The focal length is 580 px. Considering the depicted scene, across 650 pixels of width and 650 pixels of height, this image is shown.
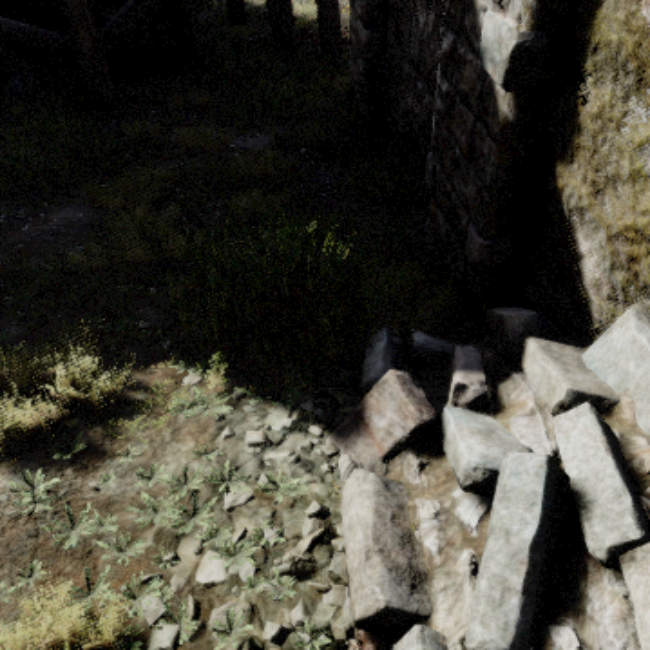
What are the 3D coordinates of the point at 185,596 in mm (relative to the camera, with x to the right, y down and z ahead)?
(-587, 1148, 2353)

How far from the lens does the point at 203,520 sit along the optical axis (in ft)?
8.91

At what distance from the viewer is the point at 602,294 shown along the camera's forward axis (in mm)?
3298

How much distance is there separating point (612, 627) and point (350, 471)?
136cm

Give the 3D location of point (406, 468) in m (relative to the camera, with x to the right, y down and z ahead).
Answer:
(0.39, 0.71, 2.79)

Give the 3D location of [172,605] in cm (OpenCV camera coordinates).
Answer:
(-63, 117, 232)

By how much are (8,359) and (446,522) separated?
2870mm

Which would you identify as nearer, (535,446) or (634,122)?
(535,446)

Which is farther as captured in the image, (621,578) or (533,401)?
(533,401)

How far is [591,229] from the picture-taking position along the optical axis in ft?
10.7

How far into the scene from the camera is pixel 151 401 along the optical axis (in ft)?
11.5

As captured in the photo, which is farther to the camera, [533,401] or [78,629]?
[533,401]

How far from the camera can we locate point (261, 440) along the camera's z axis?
3.16 m

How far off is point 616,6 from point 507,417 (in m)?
1.99

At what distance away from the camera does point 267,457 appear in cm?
311

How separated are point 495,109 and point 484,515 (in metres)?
2.47

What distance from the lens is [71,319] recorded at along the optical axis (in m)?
4.48

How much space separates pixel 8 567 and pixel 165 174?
6061 millimetres

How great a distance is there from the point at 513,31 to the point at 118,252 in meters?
3.81

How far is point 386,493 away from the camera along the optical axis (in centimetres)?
261

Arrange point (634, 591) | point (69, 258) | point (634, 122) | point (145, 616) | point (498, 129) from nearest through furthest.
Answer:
point (634, 591) → point (145, 616) → point (634, 122) → point (498, 129) → point (69, 258)

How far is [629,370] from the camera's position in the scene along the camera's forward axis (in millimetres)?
2706

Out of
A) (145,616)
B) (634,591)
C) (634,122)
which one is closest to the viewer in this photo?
(634,591)
